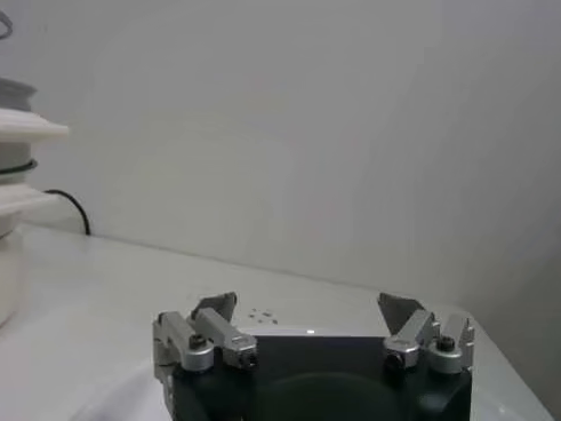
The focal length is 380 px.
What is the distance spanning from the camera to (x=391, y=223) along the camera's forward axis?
56.3 cm

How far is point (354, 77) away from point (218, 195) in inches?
10.74

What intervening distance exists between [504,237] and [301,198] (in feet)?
1.005

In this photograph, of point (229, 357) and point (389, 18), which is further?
point (389, 18)

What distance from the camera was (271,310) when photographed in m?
0.463

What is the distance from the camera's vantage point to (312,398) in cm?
12.6

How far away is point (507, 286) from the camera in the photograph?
551 mm

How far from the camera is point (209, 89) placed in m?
0.577

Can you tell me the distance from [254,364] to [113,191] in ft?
1.849

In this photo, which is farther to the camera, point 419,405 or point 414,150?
point 414,150

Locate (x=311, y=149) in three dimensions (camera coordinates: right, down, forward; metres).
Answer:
(0.047, -0.092, 0.564)

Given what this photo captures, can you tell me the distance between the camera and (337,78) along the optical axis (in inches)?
21.27

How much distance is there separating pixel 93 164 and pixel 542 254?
2.354ft

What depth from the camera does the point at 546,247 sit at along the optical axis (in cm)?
53.0

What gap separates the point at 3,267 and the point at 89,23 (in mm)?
436

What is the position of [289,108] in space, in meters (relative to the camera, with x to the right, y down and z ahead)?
(0.014, -0.153, 0.559)

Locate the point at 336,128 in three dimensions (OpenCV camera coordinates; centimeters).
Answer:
(8.3, -12.1, 55.2)

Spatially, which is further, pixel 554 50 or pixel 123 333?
pixel 554 50

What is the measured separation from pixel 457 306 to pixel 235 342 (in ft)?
1.710

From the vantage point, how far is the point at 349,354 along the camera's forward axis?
0.155 m

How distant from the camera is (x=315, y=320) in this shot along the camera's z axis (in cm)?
45.4

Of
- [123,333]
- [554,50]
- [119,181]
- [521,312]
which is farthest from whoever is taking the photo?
[119,181]

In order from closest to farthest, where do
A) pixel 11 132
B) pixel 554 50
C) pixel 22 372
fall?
pixel 11 132, pixel 22 372, pixel 554 50
